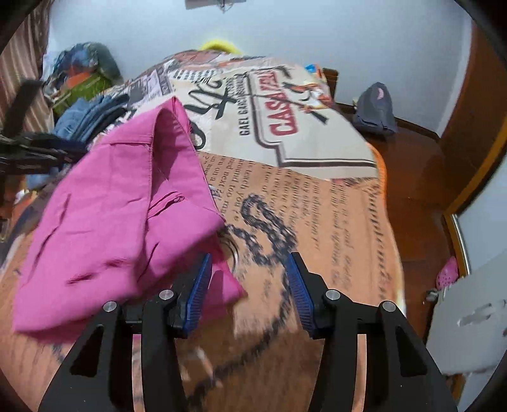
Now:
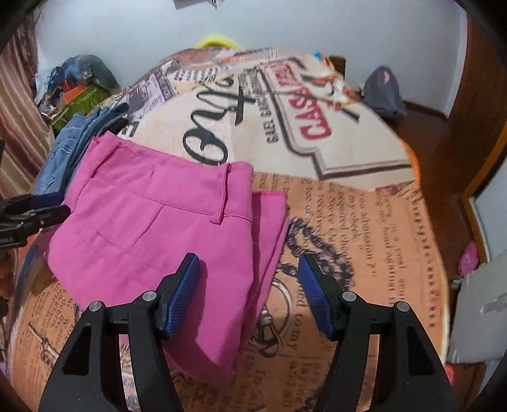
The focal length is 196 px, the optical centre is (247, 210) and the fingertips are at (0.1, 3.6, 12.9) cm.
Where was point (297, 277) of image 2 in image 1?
[247, 239]
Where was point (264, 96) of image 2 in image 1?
[244, 97]
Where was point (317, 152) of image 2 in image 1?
[281, 145]
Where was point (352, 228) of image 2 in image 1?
[303, 207]
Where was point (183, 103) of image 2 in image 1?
[176, 98]
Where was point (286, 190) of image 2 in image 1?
[248, 172]
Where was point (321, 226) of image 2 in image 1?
[274, 203]
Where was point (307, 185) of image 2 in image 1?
[267, 170]
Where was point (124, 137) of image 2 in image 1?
[121, 120]
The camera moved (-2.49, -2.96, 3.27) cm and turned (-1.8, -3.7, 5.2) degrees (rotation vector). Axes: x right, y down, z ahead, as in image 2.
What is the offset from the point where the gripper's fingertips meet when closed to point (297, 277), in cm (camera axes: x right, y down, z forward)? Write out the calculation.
In image 1: (247, 239)
Lens distortion: too large to triangulate
Depth by eye ≈ 13.6 cm
Right of the camera ≈ 3.7 cm
Down from the camera ≈ 5.0 cm
From the fingertips = (right, down, depth) - fingertips = (3.7, 5.0, 13.6) - (0.1, 3.6, 12.9) = (3.6, 1.4, 0.7) cm
Would closing now pinch that exact spot? maybe
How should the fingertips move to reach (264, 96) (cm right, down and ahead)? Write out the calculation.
In image 1: (244, 97)
Lens distortion: too large to triangulate
Depth by eye ≈ 22.6 cm
Right of the camera ≈ 2.2 cm
Down from the camera ≈ -15.0 cm
From the fingertips = (right, down, depth) - fingertips = (2.2, -15.0, 22.6) - (0.1, 3.6, 12.9) = (2.1, -18.6, 9.7) cm
Would closing now pinch that exact spot? no
